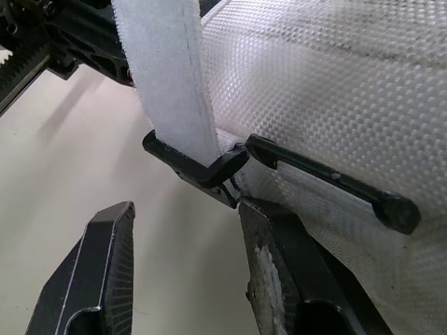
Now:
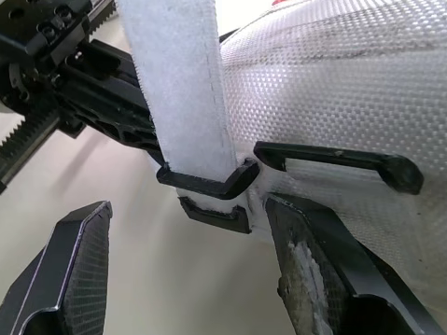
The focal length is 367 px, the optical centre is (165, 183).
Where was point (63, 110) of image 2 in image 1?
[55, 45]
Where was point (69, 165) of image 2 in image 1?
[59, 107]
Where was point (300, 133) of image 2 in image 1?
moved
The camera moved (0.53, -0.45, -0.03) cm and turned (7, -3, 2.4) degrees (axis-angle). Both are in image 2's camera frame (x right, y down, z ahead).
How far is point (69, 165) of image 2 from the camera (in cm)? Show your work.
Match in image 1: (59, 107)
Lens distortion: small
Corrected for the turn = (59, 107) rotated by (-7, 3, -2.4) degrees = (79, 157)
Shift in x = 79 − 69 = 10 px
Pixels from centre = 79 − 165 = -86 px
Depth = (focal length × move right − pixels from centre × move ahead) ÷ shift = (367 × 0.53 − (-86) × (-0.03)) ÷ 10 = (194.51 − 2.58) ÷ 10 = 191.93 ÷ 10 = 19.2 cm
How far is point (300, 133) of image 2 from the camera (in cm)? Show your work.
Match in image 1: it moved, so can't triangulate
Depth ≈ 8.3 cm
